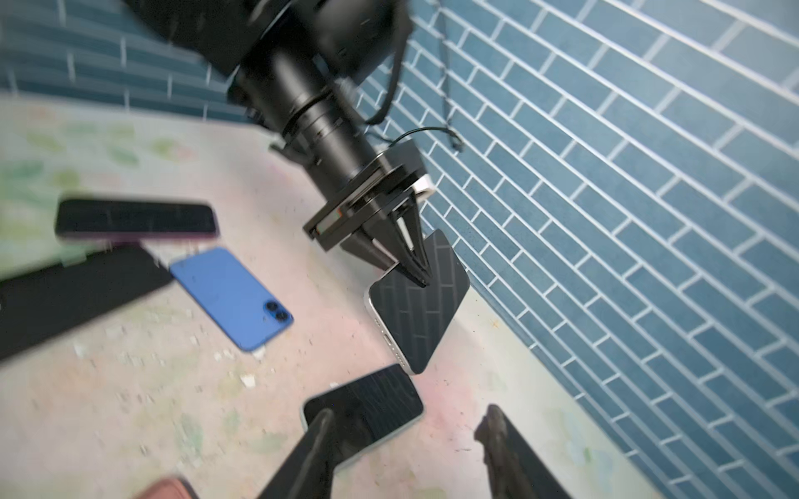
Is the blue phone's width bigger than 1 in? Yes.
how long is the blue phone I make the blue phone about 5.8 in.
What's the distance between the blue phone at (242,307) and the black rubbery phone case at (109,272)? They're about 5.3 in apart.
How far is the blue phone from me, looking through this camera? Somewhere near 13.9 in.
